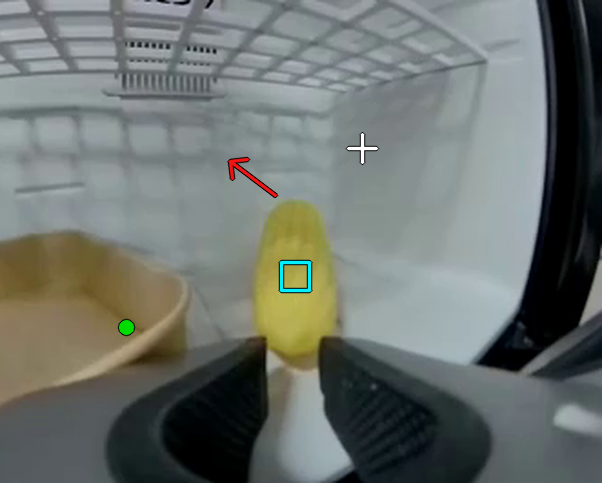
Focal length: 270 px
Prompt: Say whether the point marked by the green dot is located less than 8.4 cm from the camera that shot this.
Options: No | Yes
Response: No

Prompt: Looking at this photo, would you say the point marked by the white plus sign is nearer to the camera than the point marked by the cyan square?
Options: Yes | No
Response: No

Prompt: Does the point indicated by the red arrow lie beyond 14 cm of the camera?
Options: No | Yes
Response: Yes

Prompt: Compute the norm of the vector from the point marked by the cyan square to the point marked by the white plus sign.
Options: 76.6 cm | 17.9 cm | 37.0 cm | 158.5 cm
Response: 17.9 cm

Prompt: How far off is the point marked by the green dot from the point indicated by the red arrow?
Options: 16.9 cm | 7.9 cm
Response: 16.9 cm

